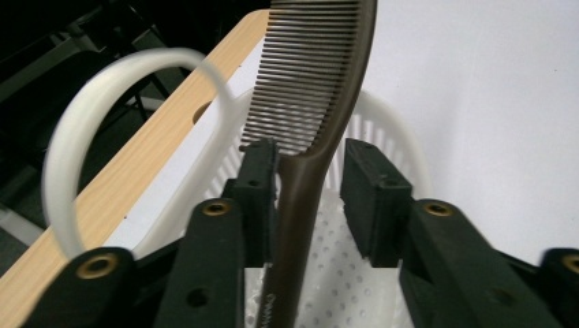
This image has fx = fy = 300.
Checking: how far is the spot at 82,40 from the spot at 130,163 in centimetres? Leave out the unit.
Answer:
138.2
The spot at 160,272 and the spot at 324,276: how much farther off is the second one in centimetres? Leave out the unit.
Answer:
10.5
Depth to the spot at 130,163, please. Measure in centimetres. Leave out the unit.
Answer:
31.2
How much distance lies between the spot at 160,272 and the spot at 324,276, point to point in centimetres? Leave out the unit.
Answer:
12.4
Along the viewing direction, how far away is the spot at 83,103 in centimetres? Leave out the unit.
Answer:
8.6
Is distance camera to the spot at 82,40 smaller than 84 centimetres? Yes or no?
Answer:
No
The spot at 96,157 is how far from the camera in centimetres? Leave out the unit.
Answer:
137.3
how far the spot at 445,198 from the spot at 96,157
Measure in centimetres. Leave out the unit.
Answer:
155.0
